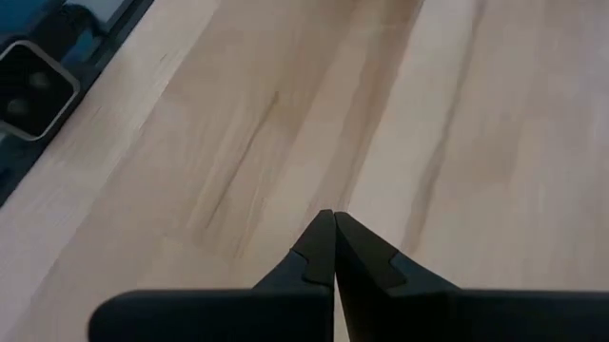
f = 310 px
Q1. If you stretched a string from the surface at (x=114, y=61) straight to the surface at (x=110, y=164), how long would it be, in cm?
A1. around 7.5 centimetres

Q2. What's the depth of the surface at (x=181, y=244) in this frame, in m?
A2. around 0.175 metres

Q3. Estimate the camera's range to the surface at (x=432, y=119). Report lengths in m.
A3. around 0.212 metres

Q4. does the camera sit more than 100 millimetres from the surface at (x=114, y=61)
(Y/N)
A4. Y

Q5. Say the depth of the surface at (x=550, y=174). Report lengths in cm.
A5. around 20.6 centimetres

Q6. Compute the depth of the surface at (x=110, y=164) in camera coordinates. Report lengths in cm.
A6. around 18.6 centimetres

